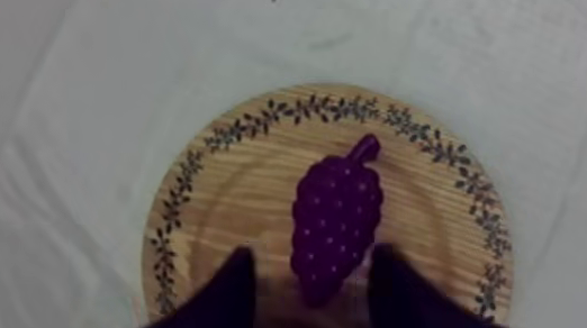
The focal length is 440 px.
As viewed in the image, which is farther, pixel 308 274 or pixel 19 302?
pixel 19 302

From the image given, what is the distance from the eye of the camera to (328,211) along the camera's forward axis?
1.202ft

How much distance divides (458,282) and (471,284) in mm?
12

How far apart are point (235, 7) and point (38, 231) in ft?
1.176

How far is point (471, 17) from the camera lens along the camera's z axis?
1.212ft

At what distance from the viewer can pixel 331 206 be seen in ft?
1.202

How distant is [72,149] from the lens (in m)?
0.470

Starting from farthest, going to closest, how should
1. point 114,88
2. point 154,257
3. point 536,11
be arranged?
1. point 114,88
2. point 154,257
3. point 536,11

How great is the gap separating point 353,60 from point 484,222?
0.619 ft

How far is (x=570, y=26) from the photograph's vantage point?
1.116 ft

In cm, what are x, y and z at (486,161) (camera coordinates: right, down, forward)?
(16.6, -0.2, 34.9)

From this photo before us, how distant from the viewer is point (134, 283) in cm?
42.2

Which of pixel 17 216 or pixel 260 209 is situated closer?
pixel 260 209

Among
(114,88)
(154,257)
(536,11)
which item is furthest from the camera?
(114,88)

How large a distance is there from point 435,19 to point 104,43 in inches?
15.01

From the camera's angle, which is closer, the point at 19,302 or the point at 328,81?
the point at 328,81

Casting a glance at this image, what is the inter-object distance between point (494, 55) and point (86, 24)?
0.479 m

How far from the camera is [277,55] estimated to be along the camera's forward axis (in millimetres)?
418

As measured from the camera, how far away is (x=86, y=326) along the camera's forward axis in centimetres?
43.1

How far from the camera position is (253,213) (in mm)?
397

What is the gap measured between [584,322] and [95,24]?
0.628m

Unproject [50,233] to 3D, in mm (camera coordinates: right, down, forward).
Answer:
(-294, 85, 462)

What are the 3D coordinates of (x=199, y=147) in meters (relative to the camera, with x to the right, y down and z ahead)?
(-0.092, -0.016, 0.420)
